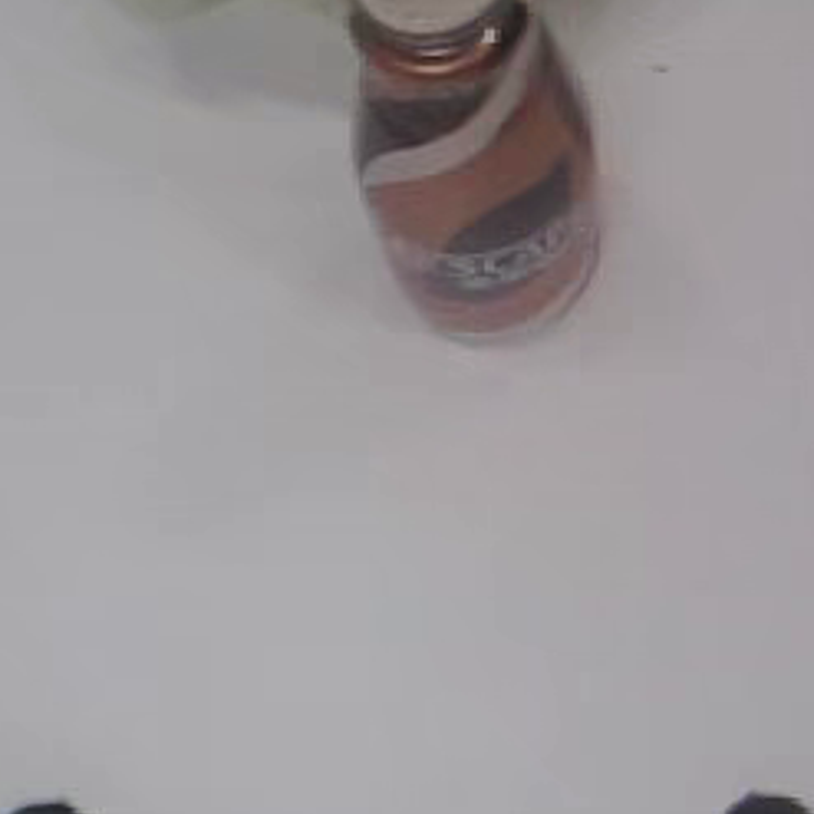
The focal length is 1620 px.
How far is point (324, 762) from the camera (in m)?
0.427
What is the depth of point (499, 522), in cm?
43.4
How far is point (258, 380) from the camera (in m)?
0.455
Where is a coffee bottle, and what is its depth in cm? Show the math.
Pixel: (476, 149)
Edge pixels: (356, 121), (559, 53)
Span in pixels = sqrt((559 - 356)^2 + (121 - 53)^2) = 214 px
Actual span: about 4.6 cm
Distance from the camera = focal length * actual span / span in pixels = 1620 * 4.6 / 214 = 34.8 cm
